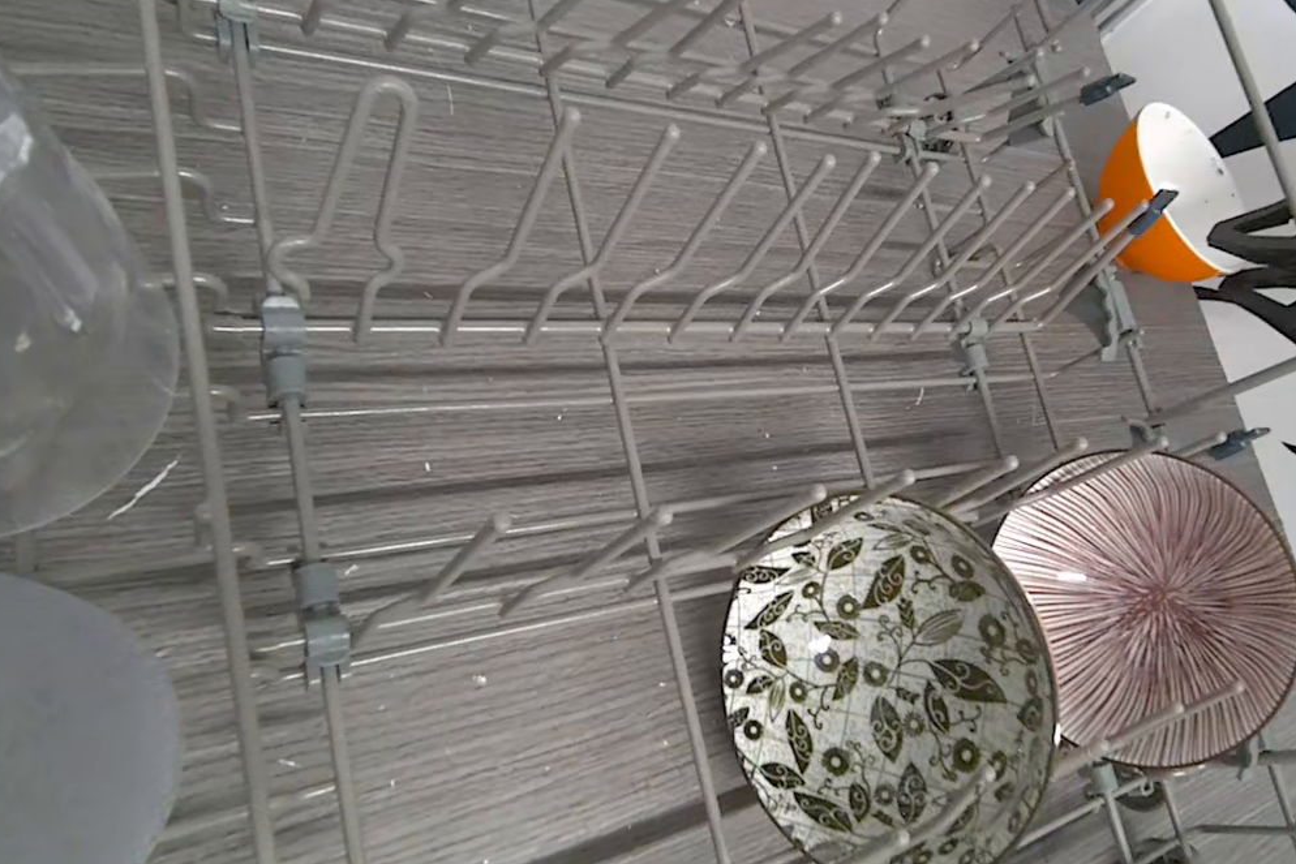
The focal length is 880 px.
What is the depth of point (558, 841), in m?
0.286
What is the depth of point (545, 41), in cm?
38.5
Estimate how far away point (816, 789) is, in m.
0.316
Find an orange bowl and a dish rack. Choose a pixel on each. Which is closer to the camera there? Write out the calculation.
Orange bowl: at (1161, 154), depth ≈ 57.1 cm
Dish rack: at (595, 154), depth ≈ 38.3 cm
Depths: 38.3 < 57.1
Answer: dish rack
